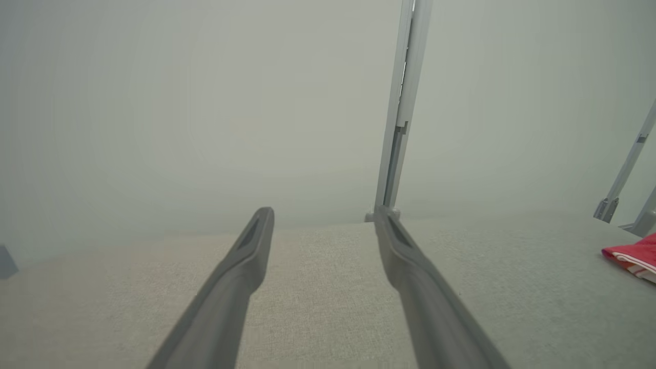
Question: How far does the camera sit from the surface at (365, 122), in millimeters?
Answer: About 656 millimeters.

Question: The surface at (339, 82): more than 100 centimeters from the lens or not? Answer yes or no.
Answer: No

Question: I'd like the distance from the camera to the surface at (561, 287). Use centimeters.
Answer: 30.0 centimeters from the camera.

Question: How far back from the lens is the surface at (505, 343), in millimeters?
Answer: That's 229 millimeters.

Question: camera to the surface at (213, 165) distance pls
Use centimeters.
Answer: Close to 60.6 centimeters.

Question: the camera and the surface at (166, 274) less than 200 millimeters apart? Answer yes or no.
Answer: No

